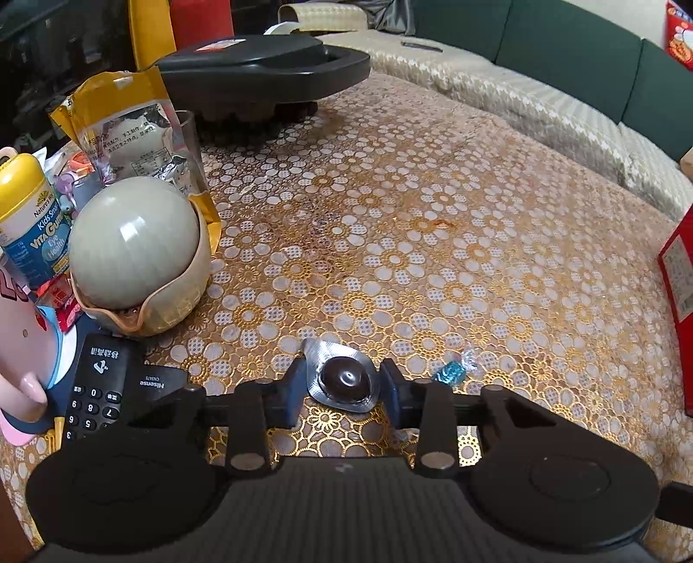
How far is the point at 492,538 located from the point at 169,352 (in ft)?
0.60

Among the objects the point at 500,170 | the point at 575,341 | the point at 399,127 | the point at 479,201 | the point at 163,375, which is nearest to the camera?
the point at 163,375

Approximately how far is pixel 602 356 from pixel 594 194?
247mm

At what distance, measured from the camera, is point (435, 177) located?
0.935 feet

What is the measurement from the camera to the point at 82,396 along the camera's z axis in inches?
5.01

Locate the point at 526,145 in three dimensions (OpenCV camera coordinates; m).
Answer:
(0.249, -0.195, 0.360)

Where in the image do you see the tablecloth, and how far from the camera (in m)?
[433, 243], 0.232 m

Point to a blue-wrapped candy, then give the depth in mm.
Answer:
(453, 371), 160 mm

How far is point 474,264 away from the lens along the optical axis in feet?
0.72

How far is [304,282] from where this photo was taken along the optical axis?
0.674 ft

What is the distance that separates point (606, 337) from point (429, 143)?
26.9cm

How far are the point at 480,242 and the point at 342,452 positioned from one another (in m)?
0.18

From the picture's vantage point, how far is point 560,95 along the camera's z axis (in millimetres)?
857

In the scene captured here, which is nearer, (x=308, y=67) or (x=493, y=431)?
(x=493, y=431)

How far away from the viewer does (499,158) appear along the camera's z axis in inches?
12.73

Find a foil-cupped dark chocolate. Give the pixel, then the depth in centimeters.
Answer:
[345, 381], 14.9 centimeters

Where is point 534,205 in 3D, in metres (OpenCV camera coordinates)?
(0.188, -0.082, 0.272)

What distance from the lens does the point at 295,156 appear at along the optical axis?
0.979 ft

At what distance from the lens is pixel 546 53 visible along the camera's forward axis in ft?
2.95

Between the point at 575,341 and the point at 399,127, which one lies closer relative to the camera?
the point at 575,341
